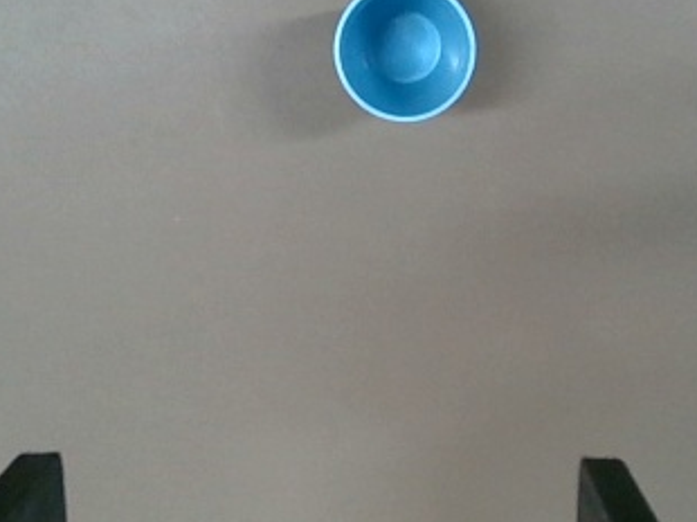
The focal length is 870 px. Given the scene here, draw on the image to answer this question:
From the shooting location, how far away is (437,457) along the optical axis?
644 millimetres

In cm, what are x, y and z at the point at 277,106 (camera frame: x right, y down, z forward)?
(-4.8, -10.5, 58.4)

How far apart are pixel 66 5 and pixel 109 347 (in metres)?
0.24

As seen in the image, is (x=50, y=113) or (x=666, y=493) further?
(x=666, y=493)

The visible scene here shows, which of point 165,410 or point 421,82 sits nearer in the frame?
point 421,82

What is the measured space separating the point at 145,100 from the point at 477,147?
0.23m

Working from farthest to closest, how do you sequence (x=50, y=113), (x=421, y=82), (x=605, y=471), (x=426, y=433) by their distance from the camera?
1. (x=426, y=433)
2. (x=50, y=113)
3. (x=421, y=82)
4. (x=605, y=471)

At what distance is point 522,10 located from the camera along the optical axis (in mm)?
562

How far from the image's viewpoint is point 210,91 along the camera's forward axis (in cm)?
58.3

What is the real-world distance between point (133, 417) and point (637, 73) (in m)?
0.43

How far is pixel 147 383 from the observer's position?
63.8 cm

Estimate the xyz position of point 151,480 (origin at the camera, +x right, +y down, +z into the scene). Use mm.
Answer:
(-143, 158, 656)

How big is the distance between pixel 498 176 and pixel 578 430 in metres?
0.20

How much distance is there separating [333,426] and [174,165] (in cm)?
21.8

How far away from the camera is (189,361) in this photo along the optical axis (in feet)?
2.08

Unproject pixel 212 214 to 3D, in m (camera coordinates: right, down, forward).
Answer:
(-0.093, -0.033, 0.605)

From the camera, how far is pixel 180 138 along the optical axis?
0.59 m

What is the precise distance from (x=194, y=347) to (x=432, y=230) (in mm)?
188

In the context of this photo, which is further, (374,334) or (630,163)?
(374,334)

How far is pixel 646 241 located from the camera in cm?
59.8

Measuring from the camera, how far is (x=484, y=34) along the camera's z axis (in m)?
0.57

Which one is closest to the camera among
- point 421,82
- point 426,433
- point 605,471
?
point 605,471

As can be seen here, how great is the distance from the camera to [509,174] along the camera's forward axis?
590 millimetres
